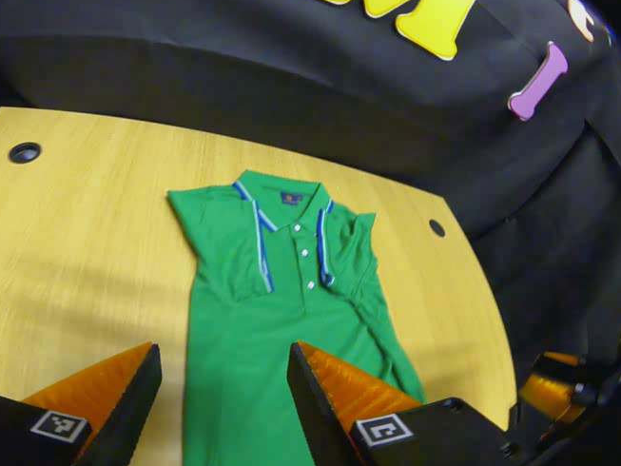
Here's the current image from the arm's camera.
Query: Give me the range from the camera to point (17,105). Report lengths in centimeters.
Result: 31.4 cm
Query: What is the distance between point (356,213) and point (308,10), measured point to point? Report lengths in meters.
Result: 0.403 m
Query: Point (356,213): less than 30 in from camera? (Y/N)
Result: Y
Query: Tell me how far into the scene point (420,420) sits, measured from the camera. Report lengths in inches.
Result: 2.9 in
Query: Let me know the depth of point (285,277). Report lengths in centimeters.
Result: 37.7 cm
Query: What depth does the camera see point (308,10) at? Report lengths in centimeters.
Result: 34.9 cm
